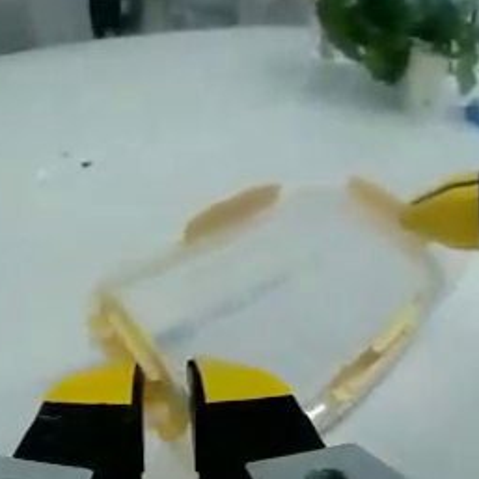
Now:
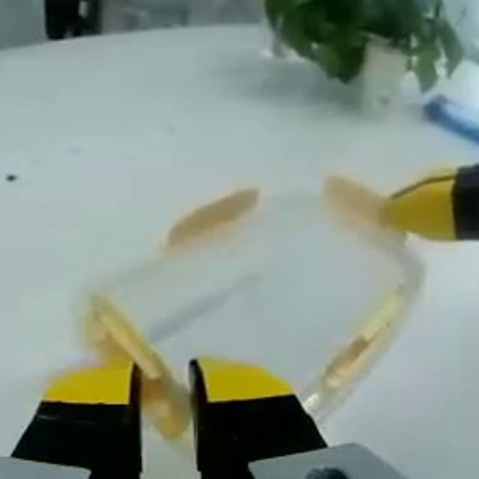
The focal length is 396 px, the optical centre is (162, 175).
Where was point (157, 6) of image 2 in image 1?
[201, 6]
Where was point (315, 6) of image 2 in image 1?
[362, 10]
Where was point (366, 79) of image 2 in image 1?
[410, 82]
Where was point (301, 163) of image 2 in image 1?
[353, 158]
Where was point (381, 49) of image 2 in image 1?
[424, 53]
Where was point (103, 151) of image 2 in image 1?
[170, 143]
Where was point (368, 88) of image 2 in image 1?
[412, 91]
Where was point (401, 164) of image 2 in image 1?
[443, 163]
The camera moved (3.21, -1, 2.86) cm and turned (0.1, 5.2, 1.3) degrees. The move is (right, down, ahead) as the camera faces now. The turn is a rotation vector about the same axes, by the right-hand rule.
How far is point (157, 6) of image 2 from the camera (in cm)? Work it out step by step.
Match in image 1: (201, 6)
Lens distortion: too large to triangulate
Depth ~ 177.9 cm
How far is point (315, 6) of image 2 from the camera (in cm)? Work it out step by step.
Match in image 1: (362, 10)
Lens distortion: too large to triangulate
Depth ~ 56.4 cm
